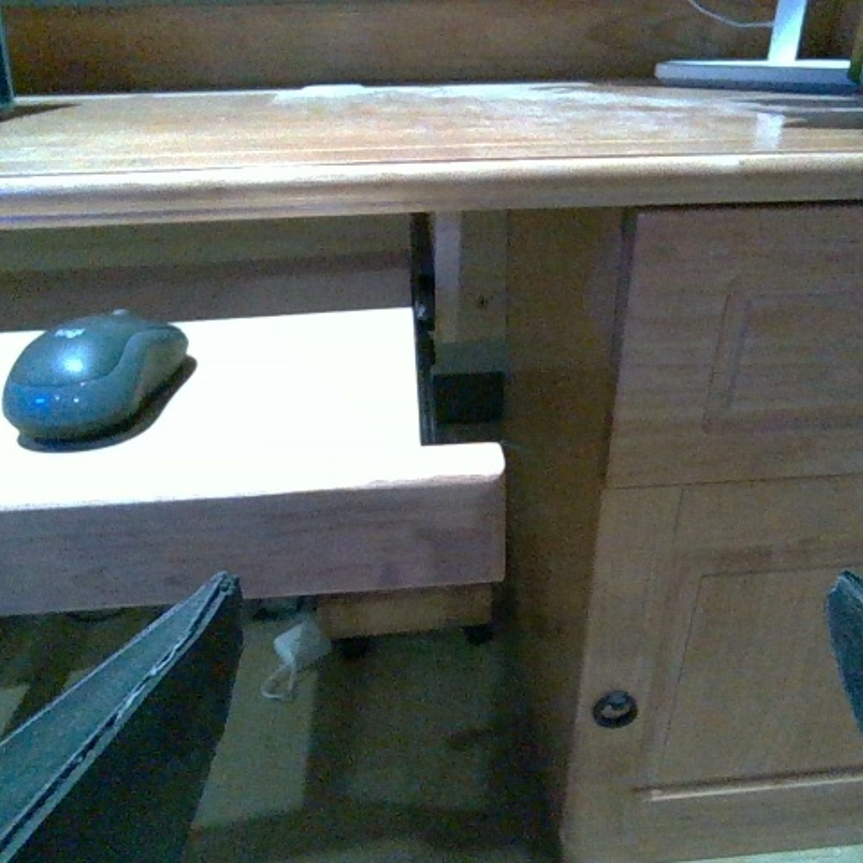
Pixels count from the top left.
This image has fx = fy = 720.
Question: By how much, and which way, is the drawer seen at [793, 344] off to the side of the gripper? In meters, please. Roughly is fine. Use a full sentence.
Answer: To line the gripper up with the drawer seen at [793, 344], it needs to move 0.20 m to the right.

Question: How far is the drawer seen at [793, 344] beyond where the jaws currently end, along the gripper axis? In meters, please. Roughly is fine. Use a full sentence.
Answer: Along where the gripper points, the separation between its tips and the drawer seen at [793, 344] is 0.35 m.

